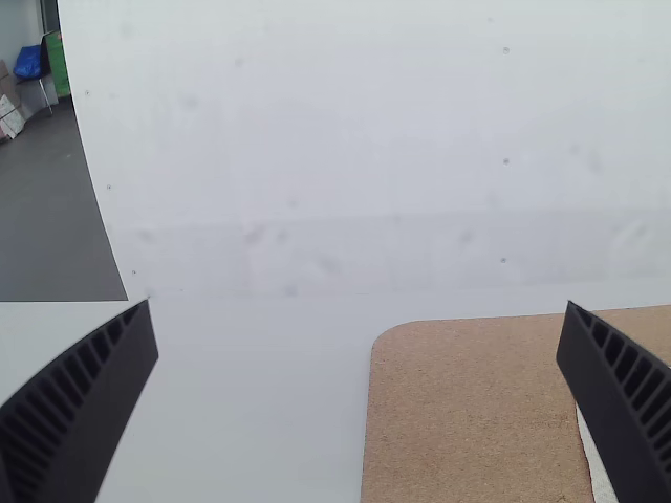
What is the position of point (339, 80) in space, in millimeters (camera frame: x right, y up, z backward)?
(-28, 223, -681)

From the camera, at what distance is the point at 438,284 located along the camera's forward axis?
0.83 metres

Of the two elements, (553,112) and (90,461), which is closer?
(90,461)

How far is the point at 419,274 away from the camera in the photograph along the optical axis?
82.4 cm

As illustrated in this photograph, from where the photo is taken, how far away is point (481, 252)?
2.616 ft

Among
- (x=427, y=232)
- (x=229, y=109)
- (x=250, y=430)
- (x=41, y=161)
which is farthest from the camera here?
(x=41, y=161)

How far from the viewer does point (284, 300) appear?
20.03 inches

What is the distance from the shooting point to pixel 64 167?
2.74 m

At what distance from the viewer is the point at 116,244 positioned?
836mm

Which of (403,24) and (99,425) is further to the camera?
(403,24)

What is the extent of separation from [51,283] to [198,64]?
4.609 ft

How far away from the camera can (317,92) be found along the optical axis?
69.2 cm

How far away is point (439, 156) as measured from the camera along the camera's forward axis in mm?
727

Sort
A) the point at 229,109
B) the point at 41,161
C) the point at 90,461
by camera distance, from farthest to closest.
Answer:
the point at 41,161 → the point at 229,109 → the point at 90,461

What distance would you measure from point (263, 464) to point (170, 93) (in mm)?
531

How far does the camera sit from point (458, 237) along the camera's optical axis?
0.79 meters

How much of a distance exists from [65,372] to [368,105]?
0.65 metres

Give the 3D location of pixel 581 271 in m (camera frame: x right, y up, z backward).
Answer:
(0.325, -0.015, -0.802)

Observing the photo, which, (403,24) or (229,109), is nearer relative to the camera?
(403,24)

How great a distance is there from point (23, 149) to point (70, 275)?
2076 millimetres

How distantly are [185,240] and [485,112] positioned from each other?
1.519ft

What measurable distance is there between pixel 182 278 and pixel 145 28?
391mm

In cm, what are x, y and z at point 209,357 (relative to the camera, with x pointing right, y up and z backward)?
(-12.3, -7.8, -44.9)
